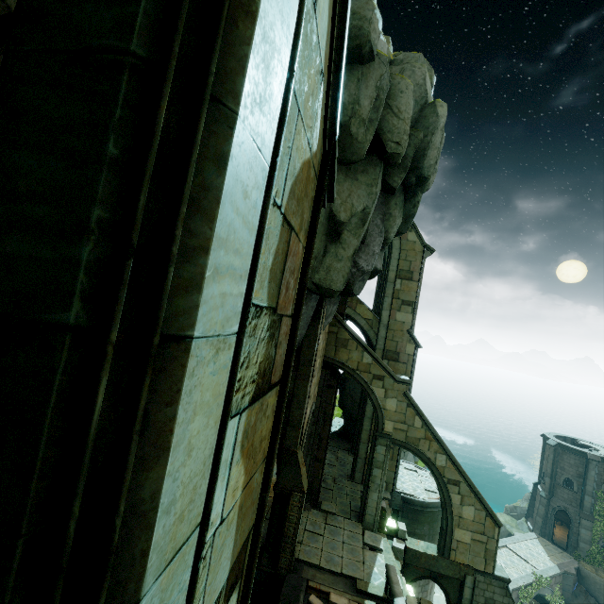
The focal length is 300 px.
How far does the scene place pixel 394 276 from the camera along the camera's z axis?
19.9m

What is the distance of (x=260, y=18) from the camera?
1091mm

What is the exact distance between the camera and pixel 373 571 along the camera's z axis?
1230 centimetres

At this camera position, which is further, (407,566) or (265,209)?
(407,566)

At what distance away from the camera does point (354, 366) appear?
15797 mm

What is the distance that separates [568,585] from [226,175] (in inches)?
1698

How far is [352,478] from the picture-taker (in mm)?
19359

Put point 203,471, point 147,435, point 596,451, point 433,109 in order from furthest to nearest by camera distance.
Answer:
point 596,451, point 433,109, point 203,471, point 147,435

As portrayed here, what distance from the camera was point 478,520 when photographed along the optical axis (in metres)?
14.2

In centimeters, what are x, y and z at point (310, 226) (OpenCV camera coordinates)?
(9, -73, 295)

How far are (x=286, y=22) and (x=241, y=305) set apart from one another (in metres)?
1.26

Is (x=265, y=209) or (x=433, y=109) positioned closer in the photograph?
(x=265, y=209)

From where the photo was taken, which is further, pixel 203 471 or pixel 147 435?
pixel 203 471

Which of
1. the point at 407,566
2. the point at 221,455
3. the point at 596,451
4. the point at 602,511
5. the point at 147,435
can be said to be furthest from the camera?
the point at 596,451

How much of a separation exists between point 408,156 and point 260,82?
43.2 ft

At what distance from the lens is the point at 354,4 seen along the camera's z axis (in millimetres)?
8938

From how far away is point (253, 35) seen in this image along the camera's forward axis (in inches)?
41.8

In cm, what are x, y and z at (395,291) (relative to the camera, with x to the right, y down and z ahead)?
(618, -71, 1986)

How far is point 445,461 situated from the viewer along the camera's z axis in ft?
48.2

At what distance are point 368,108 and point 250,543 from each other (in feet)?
36.9

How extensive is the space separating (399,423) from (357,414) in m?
9.10

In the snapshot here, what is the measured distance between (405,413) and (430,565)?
277 inches

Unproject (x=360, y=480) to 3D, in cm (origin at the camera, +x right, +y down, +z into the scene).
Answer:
(374, 1134, 1916)
